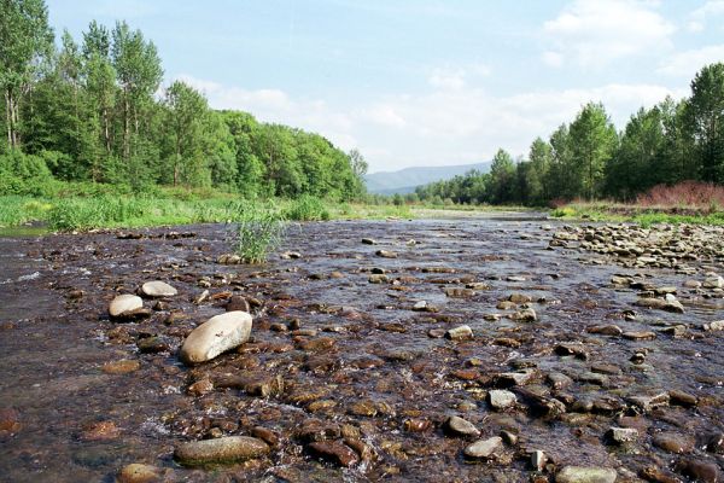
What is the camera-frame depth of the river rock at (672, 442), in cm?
331.2
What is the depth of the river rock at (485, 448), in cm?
320.8
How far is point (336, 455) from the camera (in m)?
3.18
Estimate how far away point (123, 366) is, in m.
4.75
